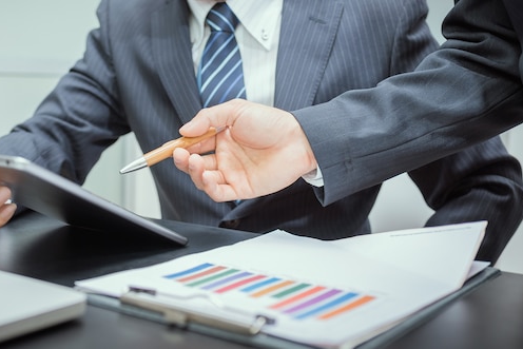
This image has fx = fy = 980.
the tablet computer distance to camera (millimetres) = 780
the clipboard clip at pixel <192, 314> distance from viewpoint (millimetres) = 642
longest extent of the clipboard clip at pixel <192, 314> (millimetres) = 103
